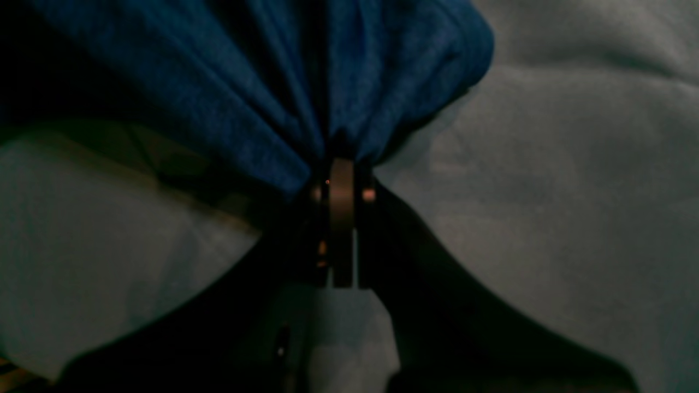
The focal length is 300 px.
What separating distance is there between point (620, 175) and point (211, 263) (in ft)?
0.629

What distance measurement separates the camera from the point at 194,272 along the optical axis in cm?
13.1

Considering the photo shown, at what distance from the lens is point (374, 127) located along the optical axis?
0.117 metres

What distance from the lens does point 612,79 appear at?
142 mm

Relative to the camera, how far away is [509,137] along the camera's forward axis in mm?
140

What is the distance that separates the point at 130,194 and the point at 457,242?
14.9 cm

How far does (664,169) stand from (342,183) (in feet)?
0.513

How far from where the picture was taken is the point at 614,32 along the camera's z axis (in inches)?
5.63

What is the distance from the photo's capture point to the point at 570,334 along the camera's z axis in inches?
5.27

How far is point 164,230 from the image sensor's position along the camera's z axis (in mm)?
132

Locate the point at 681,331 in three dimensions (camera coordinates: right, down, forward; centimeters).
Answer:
(15.3, 6.2, 13.5)

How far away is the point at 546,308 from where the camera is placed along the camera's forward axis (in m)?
0.134

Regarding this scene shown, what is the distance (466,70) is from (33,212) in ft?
0.663

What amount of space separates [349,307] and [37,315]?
0.136m

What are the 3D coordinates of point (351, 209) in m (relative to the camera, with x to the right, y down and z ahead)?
(0.001, 0.004, 0.097)

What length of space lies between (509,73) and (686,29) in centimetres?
9.3

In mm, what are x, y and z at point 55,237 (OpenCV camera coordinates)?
(-130, 18, 131)

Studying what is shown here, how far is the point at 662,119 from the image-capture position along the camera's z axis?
0.462 feet
